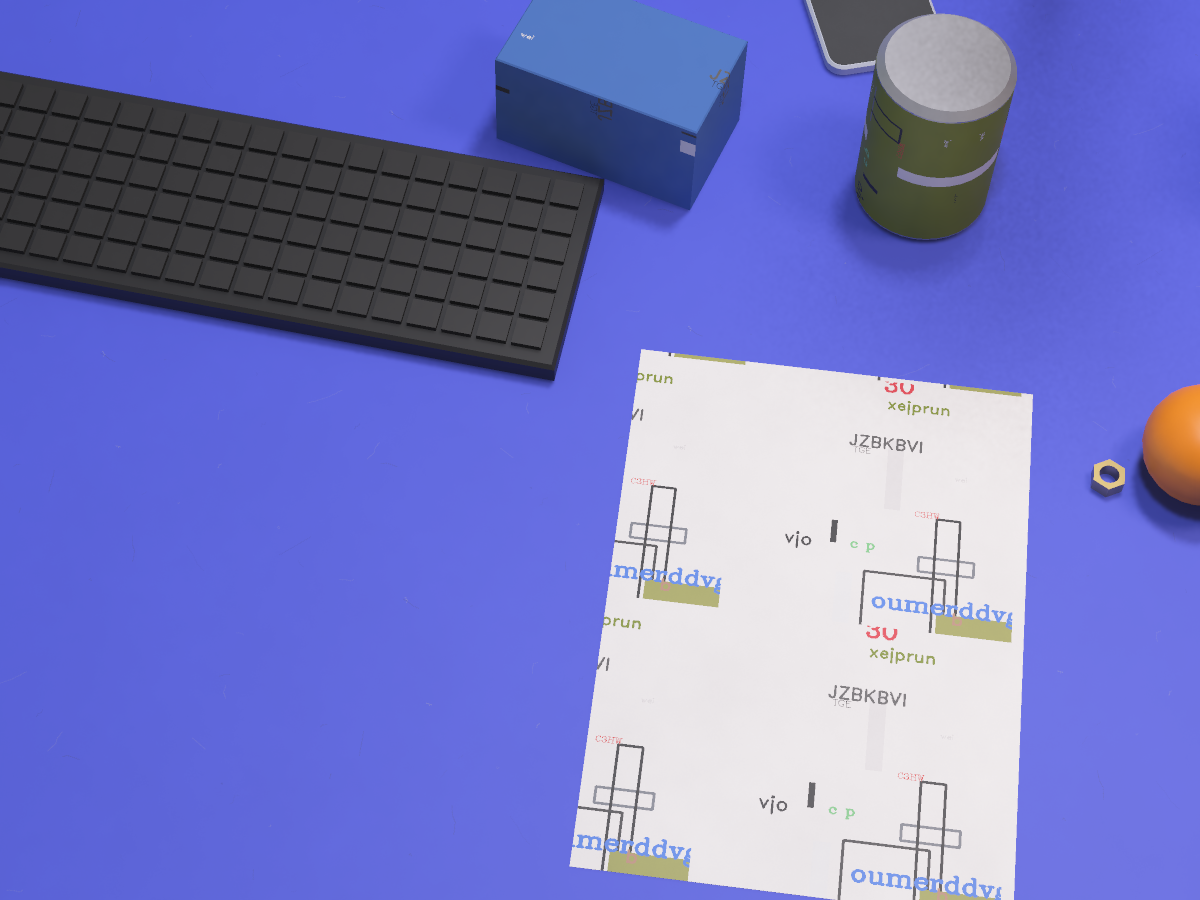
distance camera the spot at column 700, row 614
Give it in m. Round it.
1.2 m

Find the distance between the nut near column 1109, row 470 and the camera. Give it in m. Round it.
1.3 m

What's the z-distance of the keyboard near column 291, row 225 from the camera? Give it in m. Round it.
1.3 m

